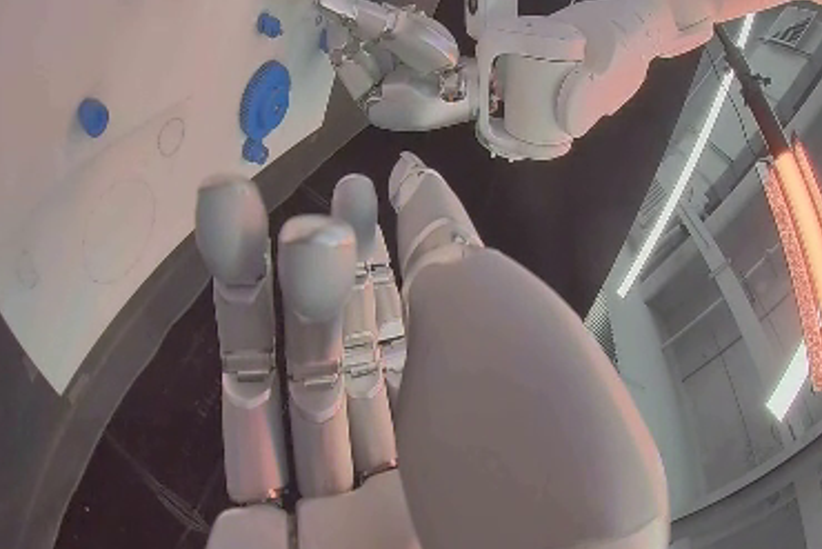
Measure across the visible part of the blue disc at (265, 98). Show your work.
Actual size: about 5.7 cm
Edges: (261, 139), (269, 62)
Size in the image = sqrt((269 - 261)^2 + (139 - 62)^2) = 77 px
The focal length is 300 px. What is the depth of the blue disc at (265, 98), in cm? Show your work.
Distance from the camera = focal length * actual size / size in the image = 300 * 5.7 / 77 = 22.2 cm
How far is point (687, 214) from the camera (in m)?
2.181
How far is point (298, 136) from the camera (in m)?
0.344
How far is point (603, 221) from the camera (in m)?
1.217
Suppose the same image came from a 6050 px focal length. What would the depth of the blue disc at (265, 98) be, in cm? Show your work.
Distance from the camera = focal length * actual size / size in the image = 6050 * 5.7 / 77 = 447.9 cm
